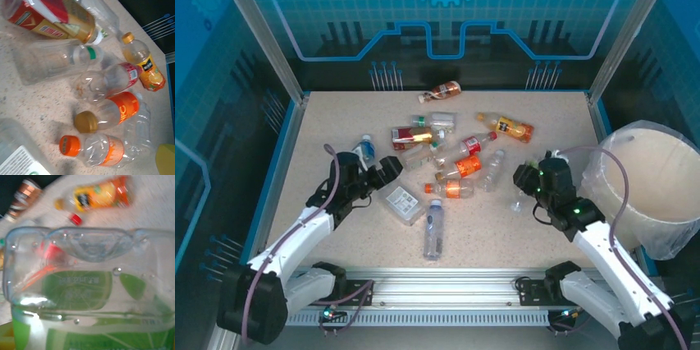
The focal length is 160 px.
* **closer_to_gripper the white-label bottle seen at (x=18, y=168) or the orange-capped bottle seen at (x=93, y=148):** The white-label bottle
